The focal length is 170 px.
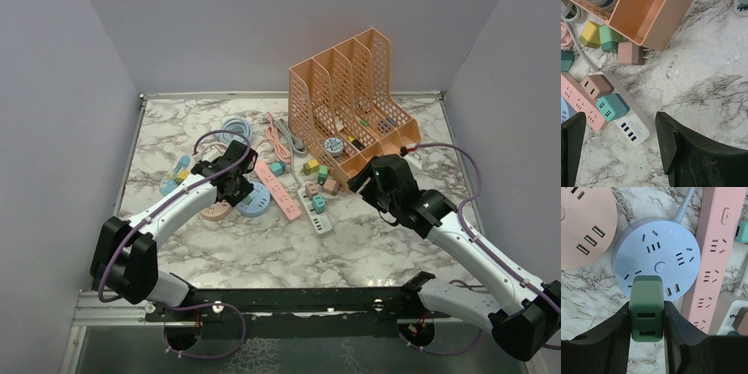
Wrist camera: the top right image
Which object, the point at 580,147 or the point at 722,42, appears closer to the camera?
the point at 580,147

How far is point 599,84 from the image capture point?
0.921 feet

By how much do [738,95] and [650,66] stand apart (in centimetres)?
14.8

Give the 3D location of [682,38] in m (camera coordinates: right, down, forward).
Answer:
(0.045, -0.091, 0.288)

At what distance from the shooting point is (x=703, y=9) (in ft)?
0.894

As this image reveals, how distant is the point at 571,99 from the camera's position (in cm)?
36.0

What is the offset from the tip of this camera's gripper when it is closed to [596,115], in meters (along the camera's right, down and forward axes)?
(-0.091, 0.026, 0.193)

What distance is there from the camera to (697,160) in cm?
6.8

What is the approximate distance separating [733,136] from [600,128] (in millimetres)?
242

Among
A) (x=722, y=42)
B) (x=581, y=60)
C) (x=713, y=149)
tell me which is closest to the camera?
(x=713, y=149)

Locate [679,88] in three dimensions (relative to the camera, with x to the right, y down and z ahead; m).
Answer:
(0.041, -0.009, 0.300)

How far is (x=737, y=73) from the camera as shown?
0.268 metres

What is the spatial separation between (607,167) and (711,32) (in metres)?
0.348

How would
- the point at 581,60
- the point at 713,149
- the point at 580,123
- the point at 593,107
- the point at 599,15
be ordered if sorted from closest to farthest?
the point at 713,149 → the point at 580,123 → the point at 599,15 → the point at 593,107 → the point at 581,60

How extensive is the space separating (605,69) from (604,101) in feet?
0.354

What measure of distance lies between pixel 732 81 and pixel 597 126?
0.260 meters

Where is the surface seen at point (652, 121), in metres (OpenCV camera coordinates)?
(-0.005, 0.054, 0.323)

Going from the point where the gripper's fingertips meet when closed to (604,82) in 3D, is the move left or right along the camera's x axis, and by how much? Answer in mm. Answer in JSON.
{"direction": "left", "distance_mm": 62}

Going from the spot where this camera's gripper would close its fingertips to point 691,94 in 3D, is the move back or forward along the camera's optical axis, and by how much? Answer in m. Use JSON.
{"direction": "forward", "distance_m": 0.148}

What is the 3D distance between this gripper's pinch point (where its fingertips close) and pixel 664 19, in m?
0.152

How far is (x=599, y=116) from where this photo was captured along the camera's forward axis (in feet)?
1.106

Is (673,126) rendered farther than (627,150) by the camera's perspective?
No

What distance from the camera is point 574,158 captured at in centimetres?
10.7

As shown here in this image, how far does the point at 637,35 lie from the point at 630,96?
117 millimetres

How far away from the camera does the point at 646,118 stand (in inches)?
12.51

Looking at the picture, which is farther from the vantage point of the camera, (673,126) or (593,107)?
(593,107)

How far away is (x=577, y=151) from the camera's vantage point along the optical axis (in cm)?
11.3
